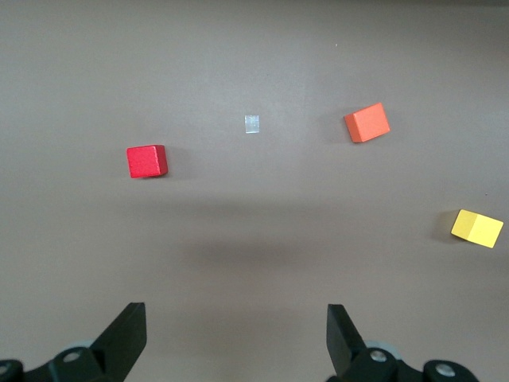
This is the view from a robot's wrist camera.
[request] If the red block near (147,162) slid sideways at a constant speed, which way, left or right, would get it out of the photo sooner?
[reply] left
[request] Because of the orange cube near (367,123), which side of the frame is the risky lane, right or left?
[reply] right
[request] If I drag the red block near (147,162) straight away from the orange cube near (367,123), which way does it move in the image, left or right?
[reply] left
